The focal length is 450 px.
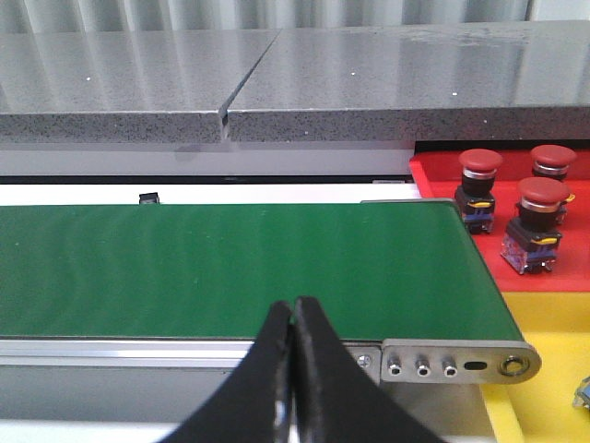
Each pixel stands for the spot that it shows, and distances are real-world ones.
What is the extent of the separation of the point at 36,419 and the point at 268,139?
1.132ft

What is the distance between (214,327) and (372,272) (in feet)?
0.347

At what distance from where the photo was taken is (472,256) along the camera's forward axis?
30.5 cm

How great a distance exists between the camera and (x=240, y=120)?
1.690ft

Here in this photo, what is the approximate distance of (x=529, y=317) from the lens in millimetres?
329

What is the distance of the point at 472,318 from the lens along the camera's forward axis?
254mm

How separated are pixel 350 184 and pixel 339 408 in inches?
19.66

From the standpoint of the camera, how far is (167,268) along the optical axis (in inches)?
12.03

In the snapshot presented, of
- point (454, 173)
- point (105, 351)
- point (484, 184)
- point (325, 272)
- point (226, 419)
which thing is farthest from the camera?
point (454, 173)

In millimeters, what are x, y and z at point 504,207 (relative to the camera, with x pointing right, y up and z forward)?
(226, 4, 485)

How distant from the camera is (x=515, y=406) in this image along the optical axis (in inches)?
11.00

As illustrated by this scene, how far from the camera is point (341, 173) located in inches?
21.98

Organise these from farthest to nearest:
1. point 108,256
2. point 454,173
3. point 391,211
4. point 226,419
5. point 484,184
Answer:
point 454,173 > point 484,184 > point 391,211 > point 108,256 > point 226,419

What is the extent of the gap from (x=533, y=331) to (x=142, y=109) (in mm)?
446

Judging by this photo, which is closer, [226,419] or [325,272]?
[226,419]

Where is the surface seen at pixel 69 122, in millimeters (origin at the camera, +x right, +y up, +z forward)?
(-259, 103, 532)

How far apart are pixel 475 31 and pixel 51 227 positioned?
2.767 ft

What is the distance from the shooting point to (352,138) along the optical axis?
516mm

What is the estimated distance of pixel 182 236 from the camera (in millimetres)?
338

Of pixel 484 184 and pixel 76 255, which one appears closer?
pixel 76 255

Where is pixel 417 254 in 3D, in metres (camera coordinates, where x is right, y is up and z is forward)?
(0.085, -0.029, 0.308)

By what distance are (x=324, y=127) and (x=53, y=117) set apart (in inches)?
12.42

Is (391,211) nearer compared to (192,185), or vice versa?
(391,211)
